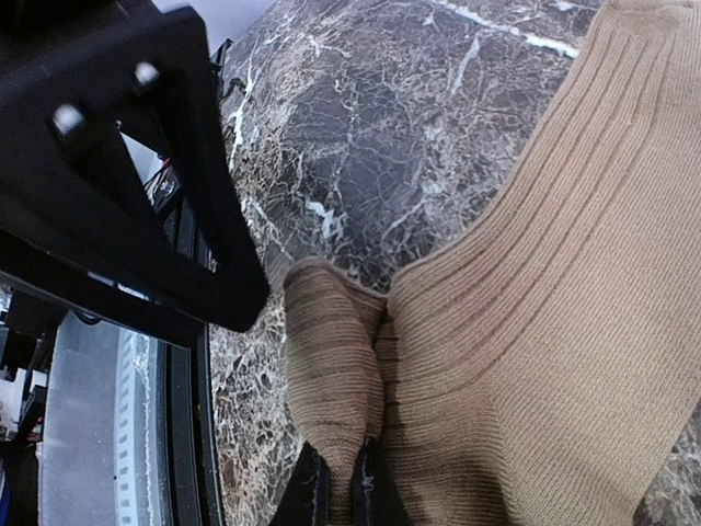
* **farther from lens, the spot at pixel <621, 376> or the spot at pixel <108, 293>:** The spot at pixel <108, 293>.
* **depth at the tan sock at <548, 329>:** 3.1 in.
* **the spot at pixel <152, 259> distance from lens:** 2.7 in.
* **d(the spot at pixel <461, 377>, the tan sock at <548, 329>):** 1.0 in.
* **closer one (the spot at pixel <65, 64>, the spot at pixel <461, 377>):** The spot at pixel <65, 64>.
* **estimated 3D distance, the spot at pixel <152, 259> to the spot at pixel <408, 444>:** 3.1 in.
